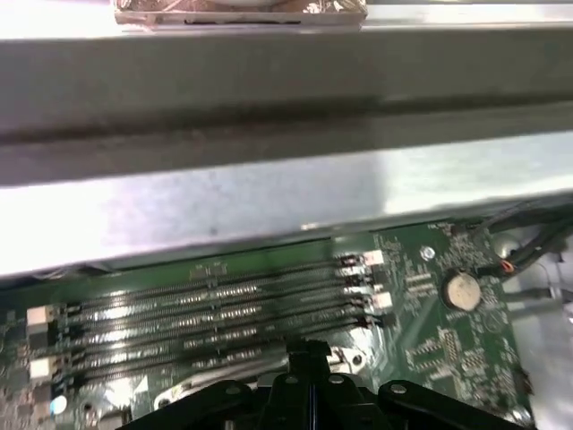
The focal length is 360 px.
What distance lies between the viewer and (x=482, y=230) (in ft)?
0.688

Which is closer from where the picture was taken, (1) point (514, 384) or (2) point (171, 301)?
(2) point (171, 301)

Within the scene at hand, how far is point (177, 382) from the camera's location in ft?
0.540

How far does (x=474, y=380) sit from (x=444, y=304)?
0.145 feet

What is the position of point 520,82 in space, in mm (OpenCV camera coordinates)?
(26, -15, 38)

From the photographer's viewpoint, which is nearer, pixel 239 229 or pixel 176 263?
pixel 239 229

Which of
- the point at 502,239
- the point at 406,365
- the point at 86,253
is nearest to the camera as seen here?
the point at 86,253

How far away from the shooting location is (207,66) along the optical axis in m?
0.031

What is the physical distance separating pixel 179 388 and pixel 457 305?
149 mm

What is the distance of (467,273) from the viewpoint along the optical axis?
196mm

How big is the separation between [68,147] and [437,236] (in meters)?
0.205

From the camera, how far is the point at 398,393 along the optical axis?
0.104 metres

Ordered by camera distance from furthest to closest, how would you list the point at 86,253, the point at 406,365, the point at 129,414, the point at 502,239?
the point at 502,239
the point at 406,365
the point at 129,414
the point at 86,253

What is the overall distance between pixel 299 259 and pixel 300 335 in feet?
0.125

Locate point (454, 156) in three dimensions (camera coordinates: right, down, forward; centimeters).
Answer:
(1.7, -0.6, 3.6)

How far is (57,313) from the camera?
0.148m

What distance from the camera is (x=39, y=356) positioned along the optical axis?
14.2 cm

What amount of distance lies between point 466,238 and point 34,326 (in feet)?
0.722

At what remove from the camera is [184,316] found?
169 millimetres

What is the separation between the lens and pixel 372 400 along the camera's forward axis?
0.107m

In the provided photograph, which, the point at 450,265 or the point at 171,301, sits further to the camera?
the point at 450,265

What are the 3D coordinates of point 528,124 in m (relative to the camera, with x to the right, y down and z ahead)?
(0.027, -0.010, 0.038)

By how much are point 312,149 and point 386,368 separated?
0.181 m
